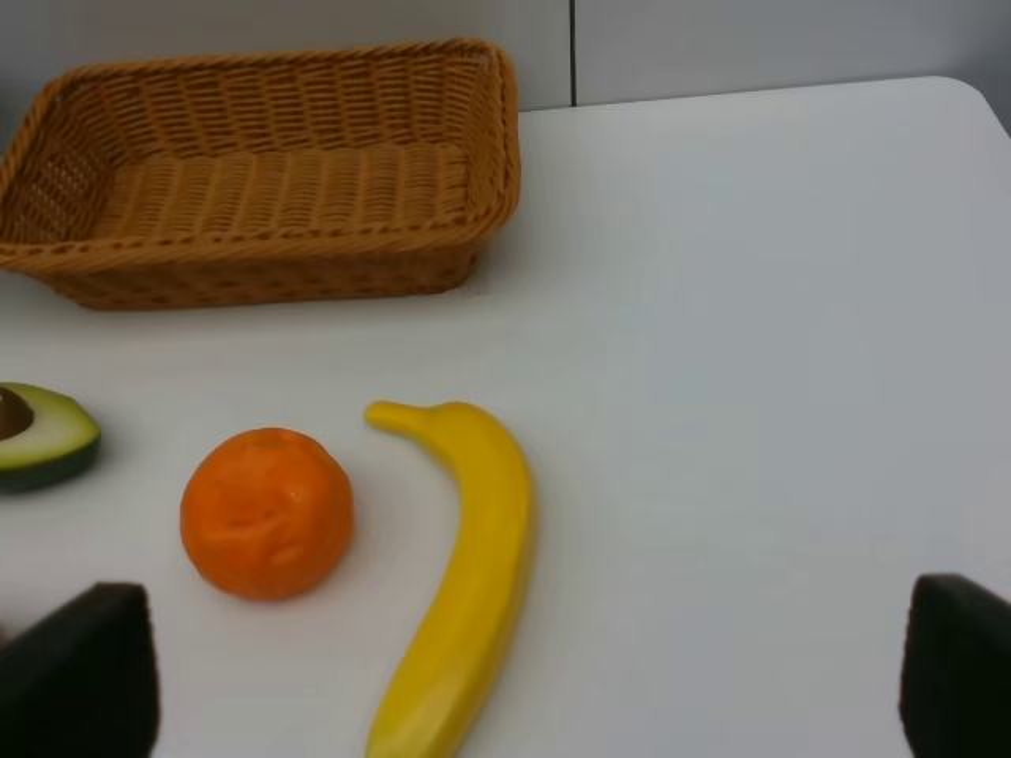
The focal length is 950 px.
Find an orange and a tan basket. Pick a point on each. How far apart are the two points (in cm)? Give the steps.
Orange: at (269, 514), depth ≈ 39.6 cm
Tan basket: at (184, 182), depth ≈ 61.7 cm
Offset in the image plane ≈ 21.4 cm
Depth offset = 61.7 - 39.6 = 22.1 cm
Straight-line distance = sqrt(offset in the image plane^2 + depth offset^2) = sqrt(21.4^2 + 22.1^2) = 30.8 cm
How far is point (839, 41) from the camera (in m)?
0.647
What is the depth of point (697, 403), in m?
0.483
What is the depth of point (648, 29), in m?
0.636
